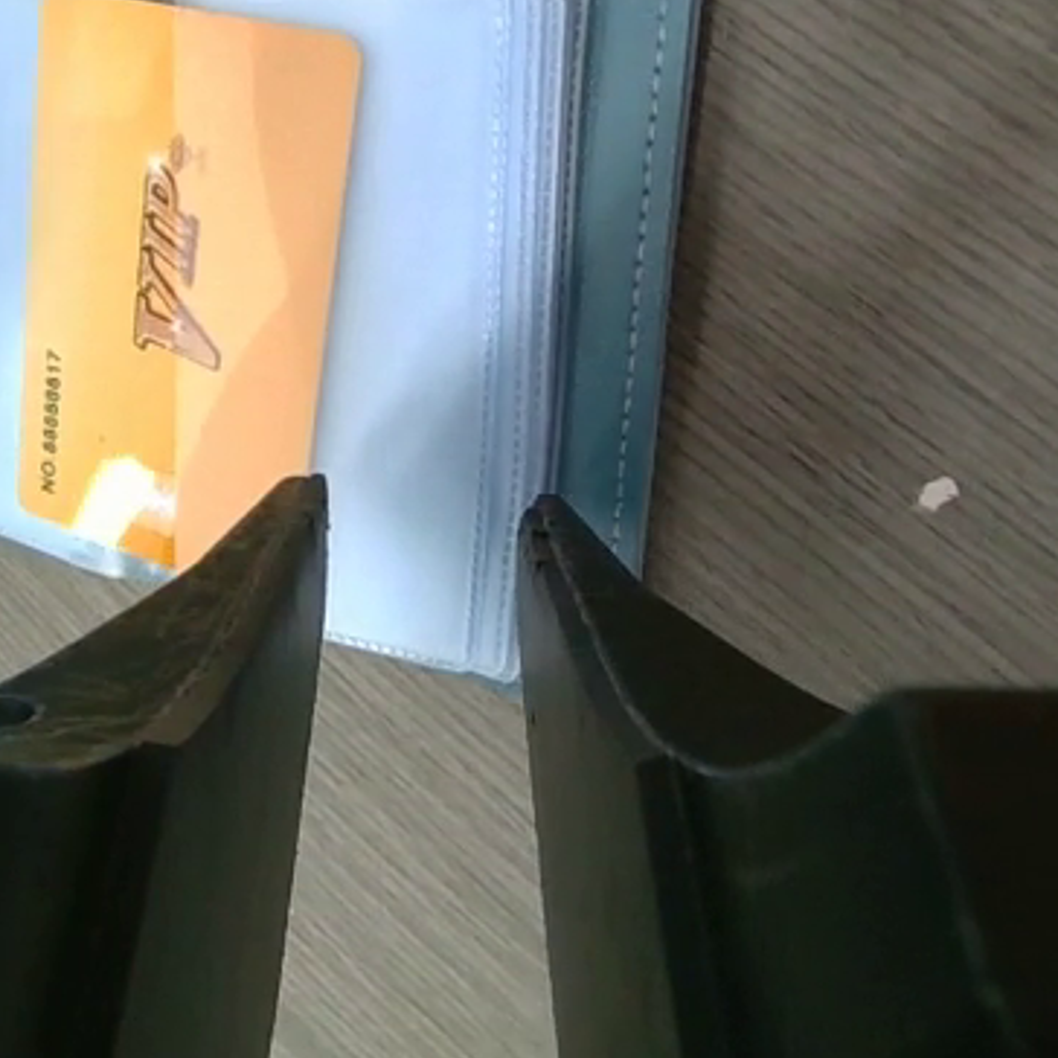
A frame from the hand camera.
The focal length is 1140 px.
If the orange-tan card at <190, 132> drifted to the right in the image, would it gain clearance from the blue wallet?
[A] yes
[B] no
B
Facing the same way as the lens, would the orange-tan card at <190, 132> be off to your right or left?
[A] left
[B] right
A
